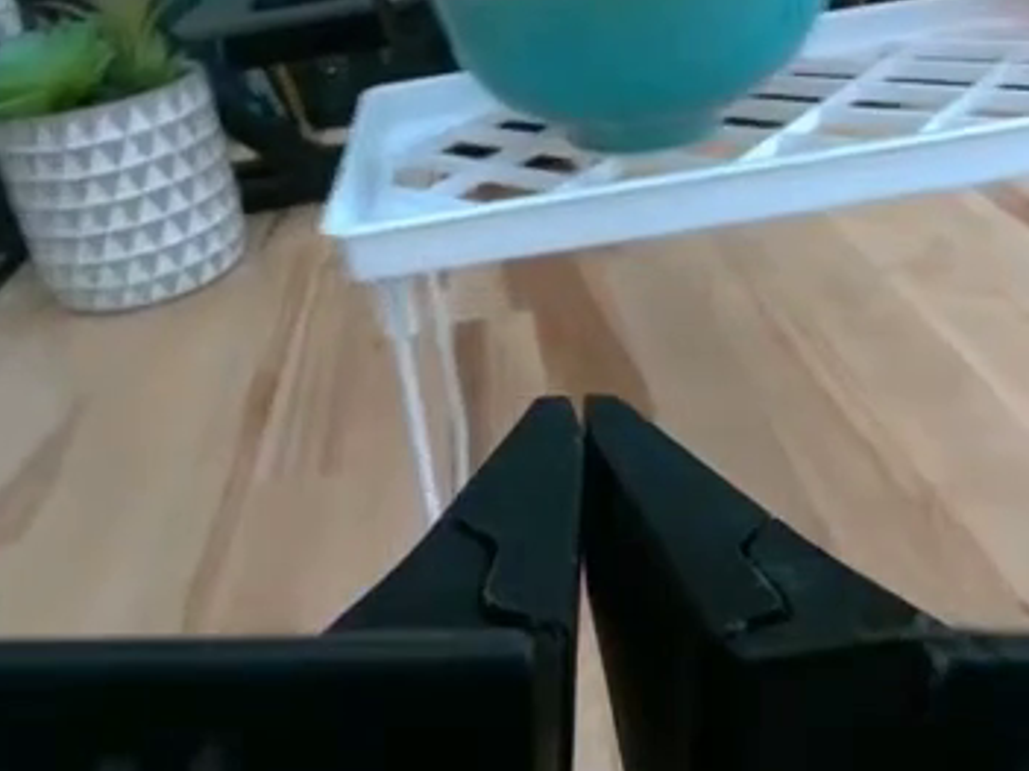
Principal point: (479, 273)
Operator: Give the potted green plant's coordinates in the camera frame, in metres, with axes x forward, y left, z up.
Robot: 0.557, 0.242, 0.105
